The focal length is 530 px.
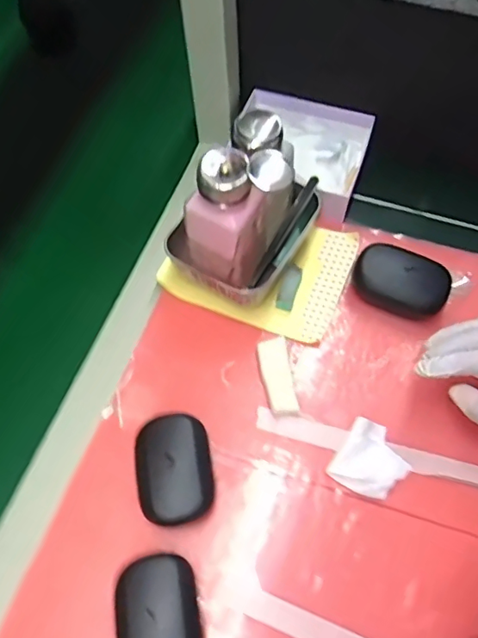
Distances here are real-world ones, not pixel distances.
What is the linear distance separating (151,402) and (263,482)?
116 mm

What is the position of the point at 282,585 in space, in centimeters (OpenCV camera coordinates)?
(3.2, 19.9, 36.7)

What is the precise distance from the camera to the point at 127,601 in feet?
1.10

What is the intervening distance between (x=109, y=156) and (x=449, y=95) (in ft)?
1.40

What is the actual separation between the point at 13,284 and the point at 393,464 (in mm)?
650

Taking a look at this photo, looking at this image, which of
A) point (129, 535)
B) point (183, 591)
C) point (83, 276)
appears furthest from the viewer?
point (83, 276)

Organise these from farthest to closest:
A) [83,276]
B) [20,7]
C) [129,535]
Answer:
[83,276], [20,7], [129,535]

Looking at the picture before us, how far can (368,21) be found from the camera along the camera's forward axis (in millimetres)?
498

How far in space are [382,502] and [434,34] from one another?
0.40 metres

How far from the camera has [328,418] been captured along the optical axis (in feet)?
1.42

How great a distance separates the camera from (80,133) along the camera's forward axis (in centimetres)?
76.0

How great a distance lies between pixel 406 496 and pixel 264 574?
0.421 ft

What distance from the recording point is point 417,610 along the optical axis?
357 millimetres

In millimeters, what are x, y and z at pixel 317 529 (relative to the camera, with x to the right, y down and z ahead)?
(61, 164, 388)

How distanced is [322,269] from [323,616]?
0.30m

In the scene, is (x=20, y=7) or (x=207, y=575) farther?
(x=20, y=7)

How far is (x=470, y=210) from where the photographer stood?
55.0 cm

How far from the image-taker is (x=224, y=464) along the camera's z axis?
1.367 ft

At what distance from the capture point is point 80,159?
2.492 ft

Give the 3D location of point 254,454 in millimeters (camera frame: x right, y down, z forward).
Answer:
(13, 112, 420)

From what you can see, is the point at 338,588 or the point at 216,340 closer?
the point at 338,588

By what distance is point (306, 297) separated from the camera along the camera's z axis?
0.49 metres

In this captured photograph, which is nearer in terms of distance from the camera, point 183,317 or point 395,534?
point 395,534
